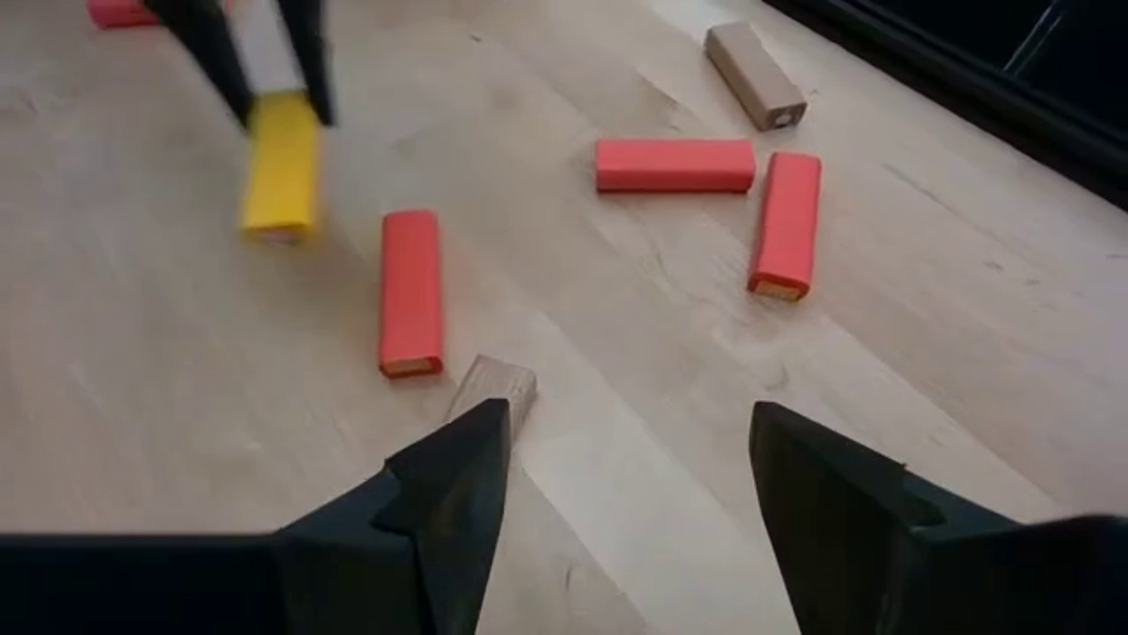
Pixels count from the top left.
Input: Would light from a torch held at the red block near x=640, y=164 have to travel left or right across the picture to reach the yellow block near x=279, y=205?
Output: left
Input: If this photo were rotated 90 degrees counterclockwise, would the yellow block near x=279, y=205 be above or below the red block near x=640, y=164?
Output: below
